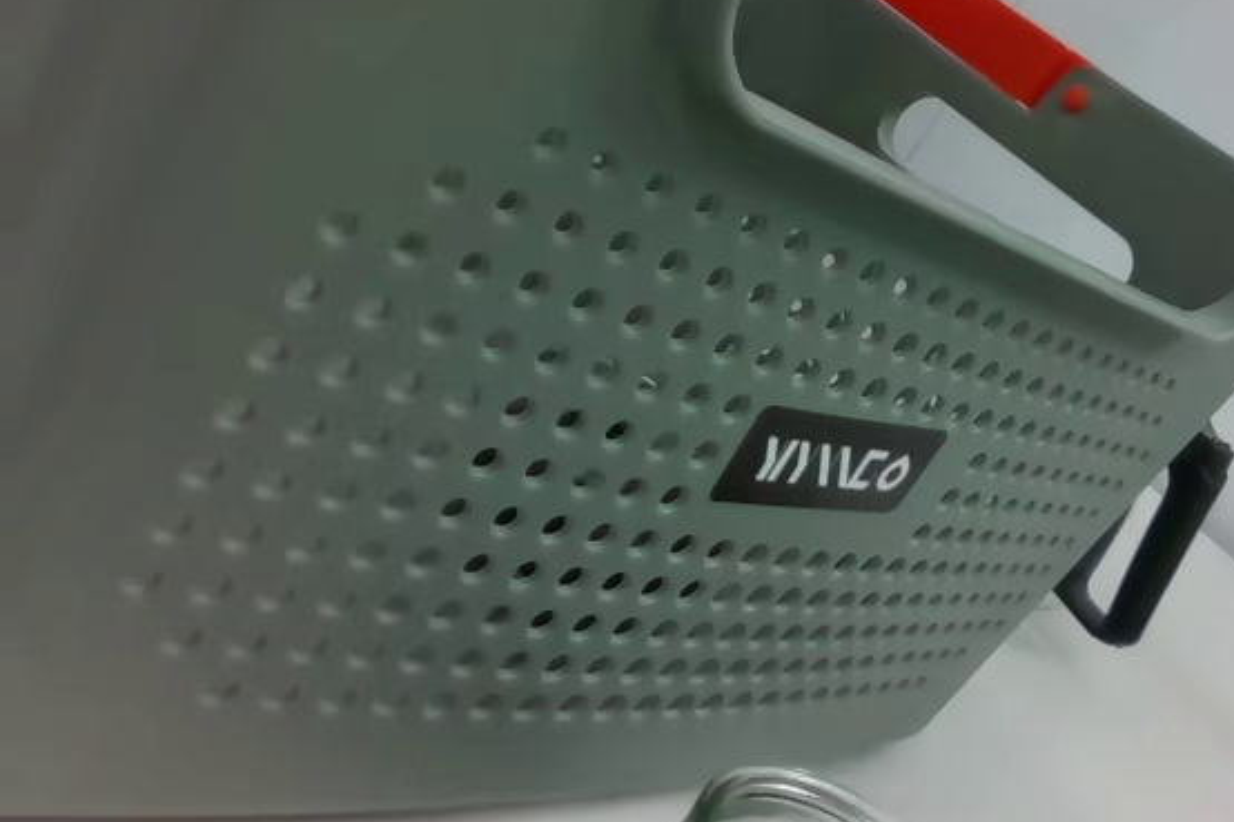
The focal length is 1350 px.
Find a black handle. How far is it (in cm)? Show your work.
Position in the image: (1199, 468)
Opposite edges: (1083, 627), (1226, 474)
Span in the image = √((1226 − 1083)² + (627 − 474)²) = 209 px
True span ≈ 8.0 cm
Depth = focal length × true span / span in the image = 1350 × 8.0 / 209 = 51.7 cm
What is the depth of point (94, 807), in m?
0.21
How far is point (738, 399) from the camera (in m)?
0.22
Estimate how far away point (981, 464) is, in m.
0.29
